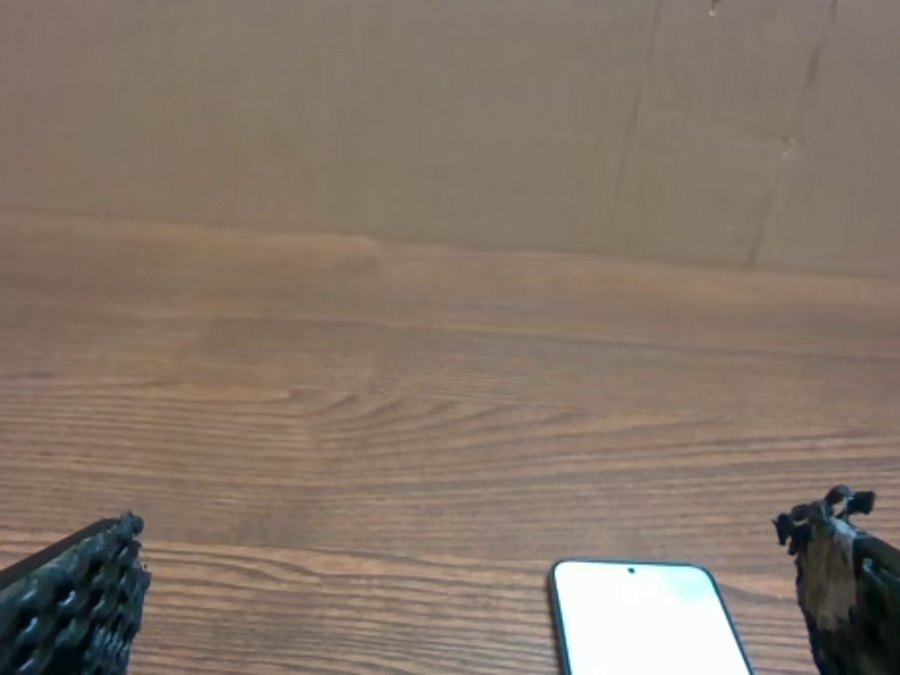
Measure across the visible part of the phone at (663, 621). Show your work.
Actual size ≈ 7.6 cm
Endpoints: (555, 621), (729, 621)
Apparent size = 729 − 555 = 174 px
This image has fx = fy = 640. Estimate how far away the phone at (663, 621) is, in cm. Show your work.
Distance from the camera = focal length × actual size ÷ apparent size = 640 × 7.6 ÷ 174 = 28.0 cm
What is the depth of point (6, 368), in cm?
39.7
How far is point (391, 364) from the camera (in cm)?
43.5
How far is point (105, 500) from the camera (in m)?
0.313
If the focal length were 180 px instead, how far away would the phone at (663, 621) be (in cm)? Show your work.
Distance from the camera = focal length × actual size ÷ apparent size = 180 × 7.6 ÷ 174 = 7.9 cm
